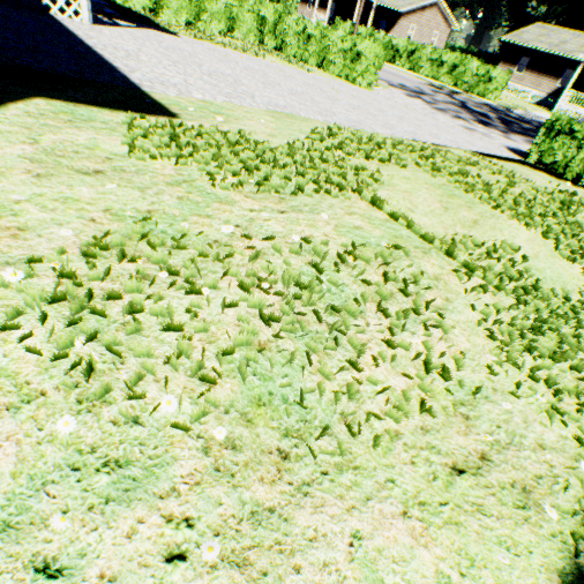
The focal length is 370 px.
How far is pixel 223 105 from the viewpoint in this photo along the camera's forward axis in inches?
257

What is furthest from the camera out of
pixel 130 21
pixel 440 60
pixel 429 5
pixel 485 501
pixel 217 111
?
pixel 429 5

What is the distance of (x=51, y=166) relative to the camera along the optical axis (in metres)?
3.11

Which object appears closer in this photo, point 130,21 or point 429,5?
point 130,21

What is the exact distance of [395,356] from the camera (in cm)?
251

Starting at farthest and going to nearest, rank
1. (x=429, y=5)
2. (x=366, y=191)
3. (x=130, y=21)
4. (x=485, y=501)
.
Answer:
(x=429, y=5) → (x=130, y=21) → (x=366, y=191) → (x=485, y=501)

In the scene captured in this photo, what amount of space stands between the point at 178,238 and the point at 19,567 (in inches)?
78.0

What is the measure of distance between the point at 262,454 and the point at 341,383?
681 millimetres

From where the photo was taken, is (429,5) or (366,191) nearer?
(366,191)

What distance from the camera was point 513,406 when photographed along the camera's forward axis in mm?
2629

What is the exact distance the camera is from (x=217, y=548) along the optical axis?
1446 millimetres

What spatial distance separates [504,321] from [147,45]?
10.7 meters

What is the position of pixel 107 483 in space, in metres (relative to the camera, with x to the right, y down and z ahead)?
(-0.78, 0.81, 1.51)

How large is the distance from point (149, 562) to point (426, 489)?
4.68 ft

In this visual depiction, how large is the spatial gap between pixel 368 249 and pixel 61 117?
11.4 feet

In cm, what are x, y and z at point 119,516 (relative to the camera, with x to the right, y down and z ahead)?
(-71, 93, 146)

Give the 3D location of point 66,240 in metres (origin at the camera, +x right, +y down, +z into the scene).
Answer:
(-1.44, -0.32, 2.38)

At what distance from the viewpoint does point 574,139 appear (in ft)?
45.6

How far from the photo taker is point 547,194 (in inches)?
279

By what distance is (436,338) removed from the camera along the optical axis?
2.86 meters

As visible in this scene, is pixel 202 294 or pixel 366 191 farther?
pixel 366 191

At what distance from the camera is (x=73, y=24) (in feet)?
29.6

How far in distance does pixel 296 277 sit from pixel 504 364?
1.95m
